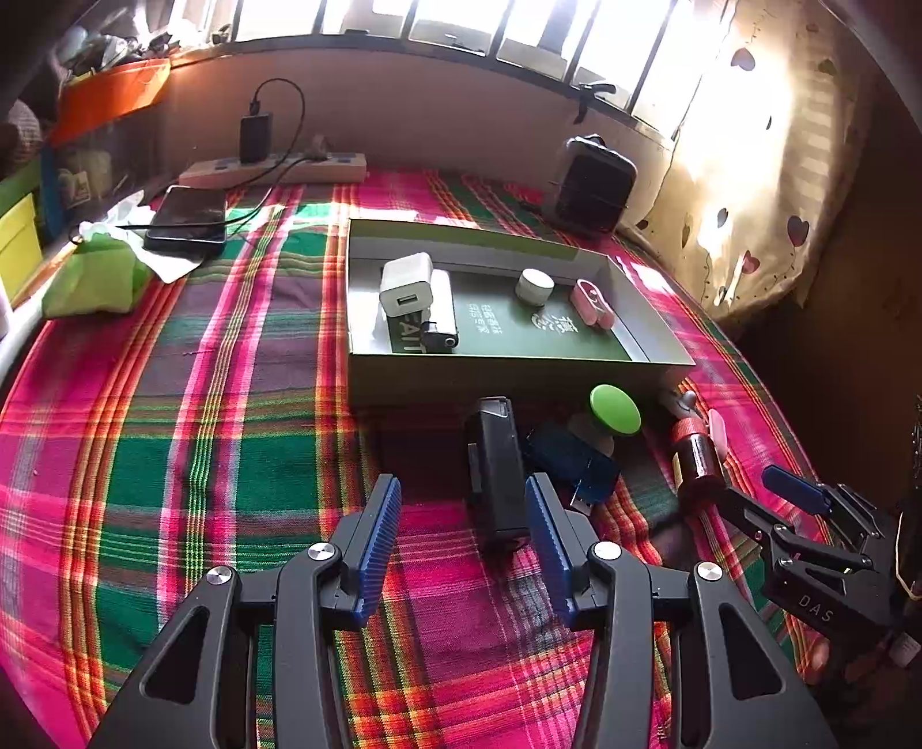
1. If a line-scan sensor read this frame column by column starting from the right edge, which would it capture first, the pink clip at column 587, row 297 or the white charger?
the pink clip
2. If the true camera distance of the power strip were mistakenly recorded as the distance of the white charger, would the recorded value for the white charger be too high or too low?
too high
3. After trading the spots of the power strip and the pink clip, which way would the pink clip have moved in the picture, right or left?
left
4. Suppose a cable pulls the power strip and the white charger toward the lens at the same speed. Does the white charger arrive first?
yes
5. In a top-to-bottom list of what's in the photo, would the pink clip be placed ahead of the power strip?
no
